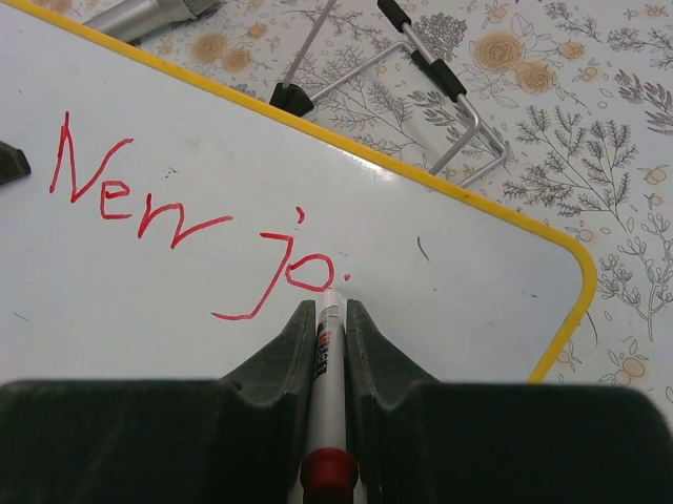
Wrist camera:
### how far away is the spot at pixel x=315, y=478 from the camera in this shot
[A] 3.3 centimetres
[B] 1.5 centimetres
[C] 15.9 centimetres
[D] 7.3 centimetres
[D] 7.3 centimetres

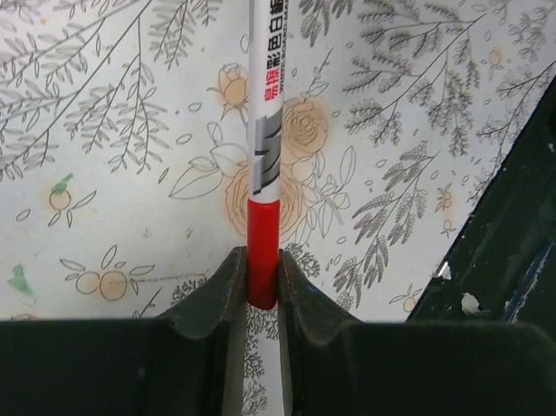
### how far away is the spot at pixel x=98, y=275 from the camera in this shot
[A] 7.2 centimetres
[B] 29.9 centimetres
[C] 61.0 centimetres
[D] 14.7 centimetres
[D] 14.7 centimetres

